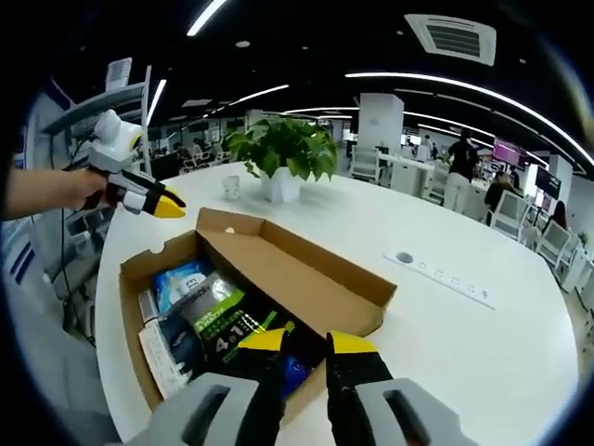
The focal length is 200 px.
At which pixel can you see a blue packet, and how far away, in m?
(178, 281), 0.265 m

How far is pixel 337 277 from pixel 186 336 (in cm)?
23.3

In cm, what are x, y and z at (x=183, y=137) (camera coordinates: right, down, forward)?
(-377.4, -314.4, 459.6)

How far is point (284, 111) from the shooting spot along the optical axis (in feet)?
17.866

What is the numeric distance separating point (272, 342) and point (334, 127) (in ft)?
21.080

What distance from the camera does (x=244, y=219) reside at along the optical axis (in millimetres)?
377

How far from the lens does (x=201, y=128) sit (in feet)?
16.001

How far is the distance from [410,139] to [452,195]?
4.104m

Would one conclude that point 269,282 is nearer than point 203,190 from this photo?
Yes

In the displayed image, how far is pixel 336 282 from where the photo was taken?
12.03 inches

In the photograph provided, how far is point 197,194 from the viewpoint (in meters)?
0.777

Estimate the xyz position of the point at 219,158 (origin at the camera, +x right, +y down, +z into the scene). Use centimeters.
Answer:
(-235.5, -220.0, 468.3)

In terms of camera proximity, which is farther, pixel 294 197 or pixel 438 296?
pixel 294 197

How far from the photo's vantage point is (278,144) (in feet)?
1.709

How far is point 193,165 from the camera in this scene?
4.177 meters

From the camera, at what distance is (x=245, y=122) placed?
5.405 m

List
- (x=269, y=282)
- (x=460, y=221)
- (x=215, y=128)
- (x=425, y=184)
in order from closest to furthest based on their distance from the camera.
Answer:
(x=269, y=282) < (x=460, y=221) < (x=425, y=184) < (x=215, y=128)

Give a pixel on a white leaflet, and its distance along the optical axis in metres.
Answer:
(162, 359), 0.123 metres

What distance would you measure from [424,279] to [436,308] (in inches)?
3.15
